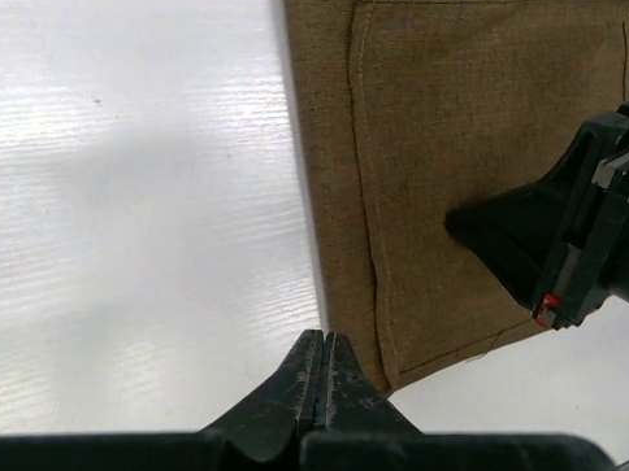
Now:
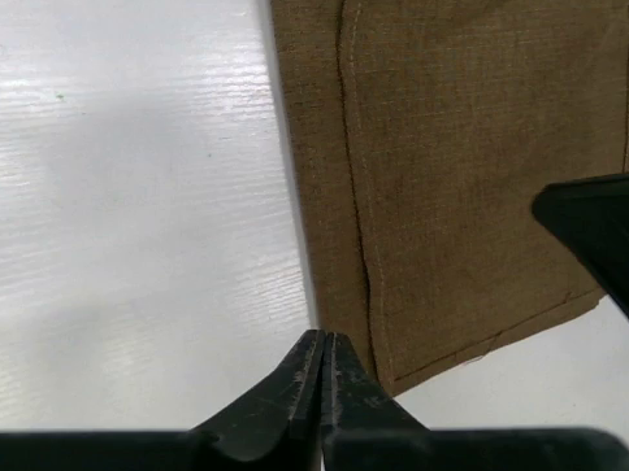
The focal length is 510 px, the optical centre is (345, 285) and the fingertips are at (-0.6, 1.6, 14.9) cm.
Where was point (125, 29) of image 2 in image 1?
[156, 42]
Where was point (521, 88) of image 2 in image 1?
[520, 99]
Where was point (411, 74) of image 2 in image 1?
[415, 85]
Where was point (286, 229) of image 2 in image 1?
[298, 226]
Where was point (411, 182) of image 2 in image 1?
[415, 185]
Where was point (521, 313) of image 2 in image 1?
[523, 313]
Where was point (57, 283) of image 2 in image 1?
[78, 285]
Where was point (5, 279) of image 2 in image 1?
[28, 286]
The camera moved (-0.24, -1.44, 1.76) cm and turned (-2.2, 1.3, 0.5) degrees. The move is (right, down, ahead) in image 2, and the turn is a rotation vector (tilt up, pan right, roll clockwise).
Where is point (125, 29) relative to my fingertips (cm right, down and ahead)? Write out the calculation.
Same point in image 1: (156, 42)
Lens distortion: small
With the camera's turn undone = (156, 42) rotated by (2.2, -1.3, -0.5) degrees = (137, 17)
Disparity in x = 137 − 125 = 12 px
Pixels from centre = 137 − 345 = -208 px
Depth = (focal length × move right − pixels from centre × move ahead) ÷ disparity = (510 × (-0.24) − (-208) × 1.76) ÷ 12 = (-122.4 − (-366.08)) ÷ 12 = 243.68 ÷ 12 = 20.3 cm
Right of the camera ≈ -8.9 cm
Down from the camera ≈ -10.3 cm
Offset = (right, down, depth) − fingertips = (-8.9, -10.3, 20.3) − (-0.6, 1.6, 14.9) = (-8.3, -11.9, 5.4) cm
If I closed now, would that point be between the fingertips? no
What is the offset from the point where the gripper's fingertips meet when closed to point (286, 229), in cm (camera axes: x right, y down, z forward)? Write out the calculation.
Same point in image 1: (298, 226)
Lens distortion: small
With the camera's turn undone = (298, 226) rotated by (2.2, -1.3, -0.5) degrees = (285, 206)
Disparity in y = 206 − 229 = -23 px
Pixels from centre = 206 − 285 = -79 px
Depth = (focal length × move down − pixels from centre × move ahead) ÷ disparity = (510 × (-1.44) − (-79) × 1.76) ÷ (-23) = (-734.4 − (-139.04)) ÷ (-23) = -595.36 ÷ (-23) = 25.9 cm
Right of the camera = (x − centre x) × depth ÷ focal length = (286 − 345) × 25.9 ÷ 510 = -3.0 cm
Down from the camera = (y − centre y) × depth ÷ focal length = (229 − 285) × 25.9 ÷ 510 = -2.8 cm
Offset = (right, down, depth) − fingertips = (-3.0, -2.8, 25.9) − (-0.6, 1.6, 14.9) = (-2.4, -4.4, 11.0) cm
If I closed now, would that point be between the fingertips? no
